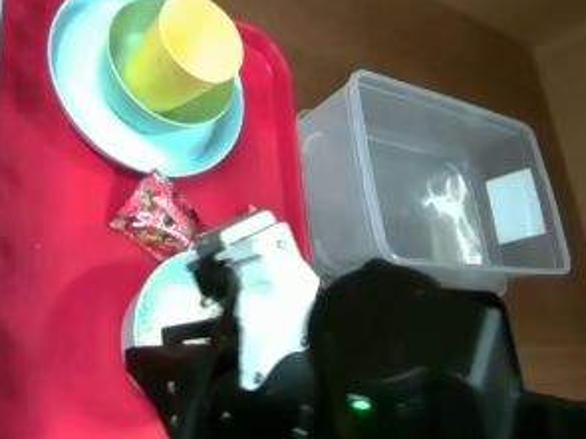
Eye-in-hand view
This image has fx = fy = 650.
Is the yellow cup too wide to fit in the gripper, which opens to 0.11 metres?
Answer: Nope.
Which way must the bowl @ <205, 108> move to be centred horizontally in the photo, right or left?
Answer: right
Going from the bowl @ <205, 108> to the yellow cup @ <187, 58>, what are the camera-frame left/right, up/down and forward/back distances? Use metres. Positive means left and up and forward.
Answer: (0.007, 0.034, -0.052)
